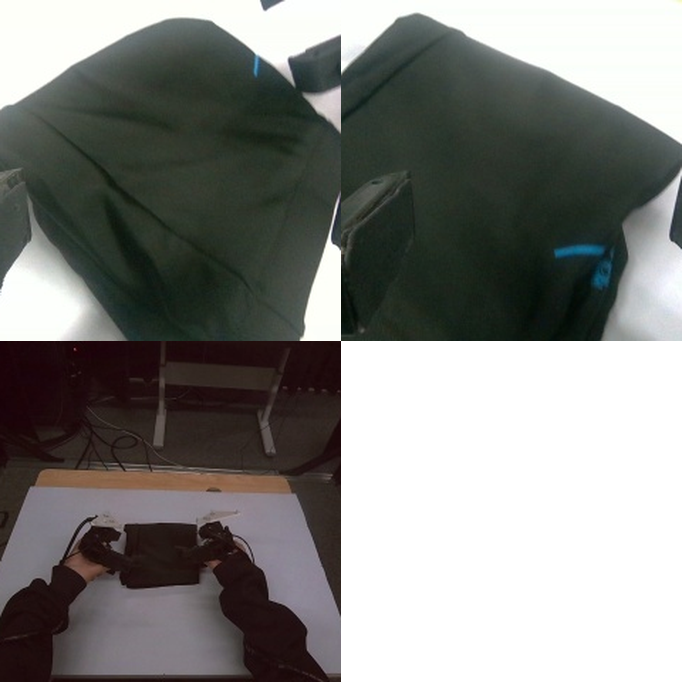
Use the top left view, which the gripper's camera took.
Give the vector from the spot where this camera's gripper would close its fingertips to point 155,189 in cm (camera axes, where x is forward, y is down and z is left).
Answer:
(6.4, 0.3, 1.2)

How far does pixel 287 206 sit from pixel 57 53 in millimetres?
196

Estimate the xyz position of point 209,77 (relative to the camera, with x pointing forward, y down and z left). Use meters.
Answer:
(0.237, -0.071, -0.029)

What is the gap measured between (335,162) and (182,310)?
16.0 cm

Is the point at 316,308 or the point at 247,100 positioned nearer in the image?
the point at 316,308

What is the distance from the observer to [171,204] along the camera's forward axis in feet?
0.57

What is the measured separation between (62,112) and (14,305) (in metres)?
0.11

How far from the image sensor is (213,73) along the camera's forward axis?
0.24 metres

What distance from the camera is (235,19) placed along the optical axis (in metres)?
0.30

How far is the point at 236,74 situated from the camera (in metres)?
0.25

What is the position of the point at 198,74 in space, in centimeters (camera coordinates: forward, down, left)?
(23.5, -7.3, -2.1)

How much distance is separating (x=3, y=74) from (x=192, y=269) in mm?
180

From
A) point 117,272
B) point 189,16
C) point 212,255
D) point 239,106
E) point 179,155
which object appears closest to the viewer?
point 117,272

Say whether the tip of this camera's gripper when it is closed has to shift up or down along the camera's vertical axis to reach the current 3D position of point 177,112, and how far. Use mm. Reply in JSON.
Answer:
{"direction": "up", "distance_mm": 47}

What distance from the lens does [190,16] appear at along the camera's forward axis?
0.29 meters

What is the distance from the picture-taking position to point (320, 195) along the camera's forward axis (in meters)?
0.21

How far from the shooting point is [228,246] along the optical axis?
16.8 cm

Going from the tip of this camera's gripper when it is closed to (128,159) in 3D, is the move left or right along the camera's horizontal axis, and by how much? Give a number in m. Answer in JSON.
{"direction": "left", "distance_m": 0.028}

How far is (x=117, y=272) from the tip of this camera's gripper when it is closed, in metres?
0.05

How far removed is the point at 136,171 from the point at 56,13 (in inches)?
6.59

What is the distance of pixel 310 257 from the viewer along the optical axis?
0.19m

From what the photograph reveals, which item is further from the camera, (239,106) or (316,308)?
(239,106)

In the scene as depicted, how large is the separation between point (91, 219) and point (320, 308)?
0.440 feet

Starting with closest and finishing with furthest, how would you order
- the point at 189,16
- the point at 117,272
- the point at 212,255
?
the point at 117,272 < the point at 212,255 < the point at 189,16

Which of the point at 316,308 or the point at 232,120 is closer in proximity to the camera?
the point at 316,308

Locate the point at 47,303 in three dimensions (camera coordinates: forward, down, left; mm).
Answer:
(142, 63, 58)

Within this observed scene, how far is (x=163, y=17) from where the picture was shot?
278 mm
